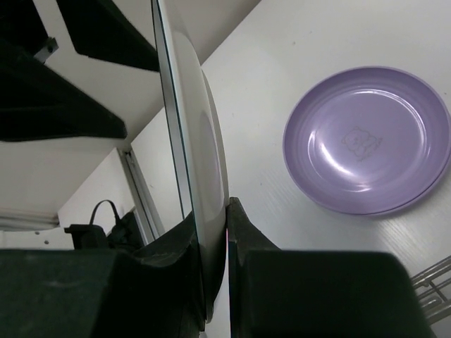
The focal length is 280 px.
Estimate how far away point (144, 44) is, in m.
0.208
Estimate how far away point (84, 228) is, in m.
0.457
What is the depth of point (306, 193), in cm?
37.2
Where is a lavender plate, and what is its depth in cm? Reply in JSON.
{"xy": [367, 139], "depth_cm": 37.0}
